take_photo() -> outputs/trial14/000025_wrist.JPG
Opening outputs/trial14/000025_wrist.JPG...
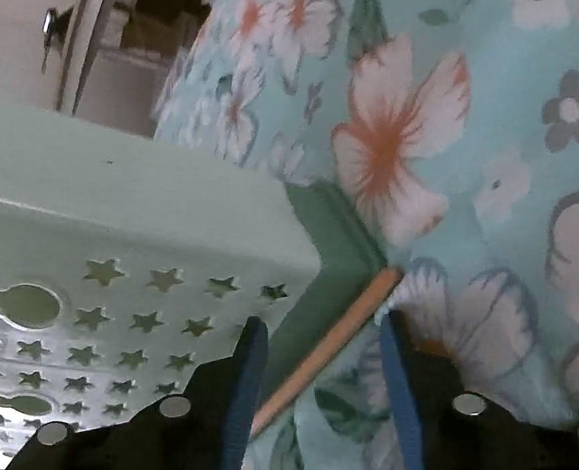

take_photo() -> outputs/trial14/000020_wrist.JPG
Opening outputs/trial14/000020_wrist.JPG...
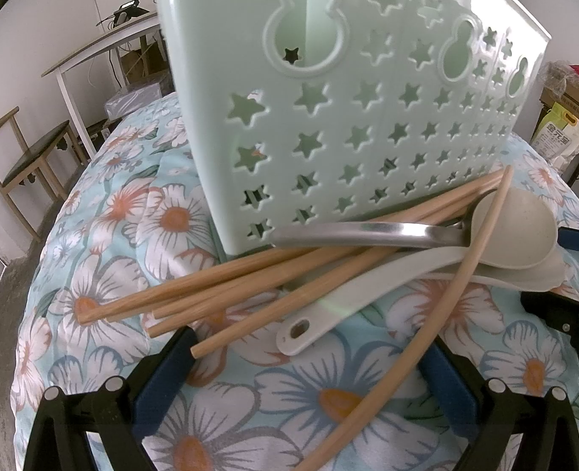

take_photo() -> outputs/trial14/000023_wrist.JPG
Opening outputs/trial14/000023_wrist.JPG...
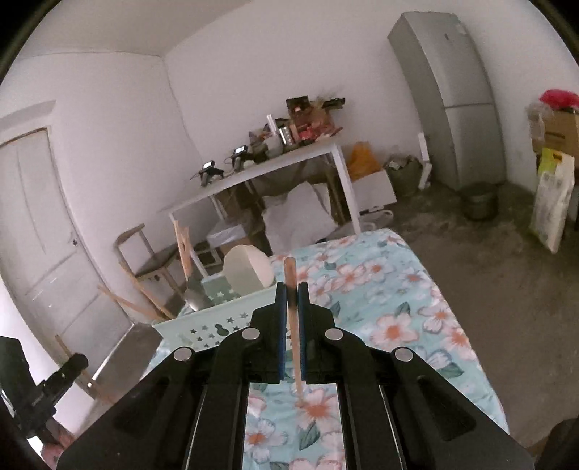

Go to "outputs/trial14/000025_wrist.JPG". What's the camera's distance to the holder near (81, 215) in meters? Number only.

0.082

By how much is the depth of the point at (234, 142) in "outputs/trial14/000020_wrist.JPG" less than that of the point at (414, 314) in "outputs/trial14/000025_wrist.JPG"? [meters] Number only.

0.035

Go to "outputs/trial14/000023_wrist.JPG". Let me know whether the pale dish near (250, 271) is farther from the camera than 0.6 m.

No

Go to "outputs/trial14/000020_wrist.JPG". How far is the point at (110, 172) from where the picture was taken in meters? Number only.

0.200

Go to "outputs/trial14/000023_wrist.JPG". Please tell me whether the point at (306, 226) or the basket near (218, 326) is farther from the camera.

point at (306, 226)

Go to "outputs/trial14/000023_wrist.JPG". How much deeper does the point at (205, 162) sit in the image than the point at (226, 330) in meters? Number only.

2.079

